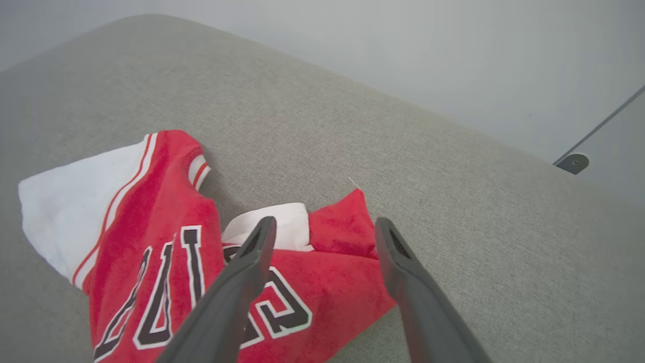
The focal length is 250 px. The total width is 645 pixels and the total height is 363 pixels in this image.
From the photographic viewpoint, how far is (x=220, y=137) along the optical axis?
280mm

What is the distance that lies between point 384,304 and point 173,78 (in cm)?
38.2

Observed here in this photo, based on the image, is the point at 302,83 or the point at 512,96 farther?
the point at 512,96

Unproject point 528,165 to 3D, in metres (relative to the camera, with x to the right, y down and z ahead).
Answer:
(0.266, -0.020, 0.311)

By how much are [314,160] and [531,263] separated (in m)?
0.232

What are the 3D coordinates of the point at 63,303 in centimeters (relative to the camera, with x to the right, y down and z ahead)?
(-20.1, 9.6, 18.3)

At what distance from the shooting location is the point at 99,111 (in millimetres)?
297

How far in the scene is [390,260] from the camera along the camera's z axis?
0.269 feet

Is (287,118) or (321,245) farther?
(287,118)

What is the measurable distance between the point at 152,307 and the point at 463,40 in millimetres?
576

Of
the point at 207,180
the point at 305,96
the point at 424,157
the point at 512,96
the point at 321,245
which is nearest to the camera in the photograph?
the point at 321,245

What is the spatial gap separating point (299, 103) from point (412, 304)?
0.994ft

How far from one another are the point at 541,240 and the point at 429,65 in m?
0.399

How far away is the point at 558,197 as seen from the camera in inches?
11.13

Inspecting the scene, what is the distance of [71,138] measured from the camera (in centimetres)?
27.1

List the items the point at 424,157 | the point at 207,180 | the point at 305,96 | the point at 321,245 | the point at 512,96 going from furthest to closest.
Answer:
the point at 512,96, the point at 305,96, the point at 424,157, the point at 207,180, the point at 321,245

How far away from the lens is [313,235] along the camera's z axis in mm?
179

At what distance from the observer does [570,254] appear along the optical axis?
236 mm

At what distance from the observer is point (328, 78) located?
1.251 feet

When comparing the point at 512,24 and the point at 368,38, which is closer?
the point at 512,24

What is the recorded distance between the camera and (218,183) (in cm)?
24.4

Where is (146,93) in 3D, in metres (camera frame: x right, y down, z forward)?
(-0.229, -0.115, 0.322)

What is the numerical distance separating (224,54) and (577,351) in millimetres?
543
